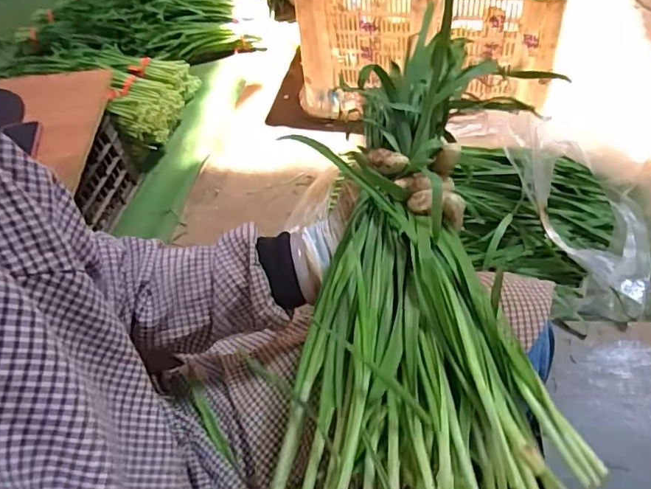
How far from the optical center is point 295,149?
1.187m

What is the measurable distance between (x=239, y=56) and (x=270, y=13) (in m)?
0.172

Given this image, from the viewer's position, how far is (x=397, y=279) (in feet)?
1.234

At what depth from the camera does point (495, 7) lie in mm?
957

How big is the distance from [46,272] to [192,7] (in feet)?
4.198

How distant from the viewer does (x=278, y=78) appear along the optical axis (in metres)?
1.355

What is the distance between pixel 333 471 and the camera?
325 mm

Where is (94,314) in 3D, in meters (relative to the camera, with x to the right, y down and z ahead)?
(-0.137, 0.042, 0.314)

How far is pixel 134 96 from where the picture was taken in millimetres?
1104

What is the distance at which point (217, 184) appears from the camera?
1.180 meters

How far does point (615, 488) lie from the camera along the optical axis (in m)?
0.509

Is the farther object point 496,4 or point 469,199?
point 496,4

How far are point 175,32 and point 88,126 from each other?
496mm

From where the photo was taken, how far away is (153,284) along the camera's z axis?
1.383 feet

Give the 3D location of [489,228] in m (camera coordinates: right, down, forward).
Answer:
(0.238, -0.024, 0.714)

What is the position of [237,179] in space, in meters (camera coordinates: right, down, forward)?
(-0.200, -0.151, 1.184)

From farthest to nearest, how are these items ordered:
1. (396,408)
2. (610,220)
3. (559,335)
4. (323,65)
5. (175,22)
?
(175,22)
(323,65)
(610,220)
(559,335)
(396,408)

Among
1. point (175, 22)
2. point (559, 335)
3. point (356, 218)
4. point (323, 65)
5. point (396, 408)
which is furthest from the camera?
point (175, 22)

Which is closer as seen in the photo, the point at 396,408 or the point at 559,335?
the point at 396,408

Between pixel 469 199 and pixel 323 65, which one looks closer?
pixel 469 199

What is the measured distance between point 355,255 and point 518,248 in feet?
1.240

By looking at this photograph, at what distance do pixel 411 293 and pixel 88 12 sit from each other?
1372 millimetres

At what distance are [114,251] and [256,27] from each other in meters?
1.160
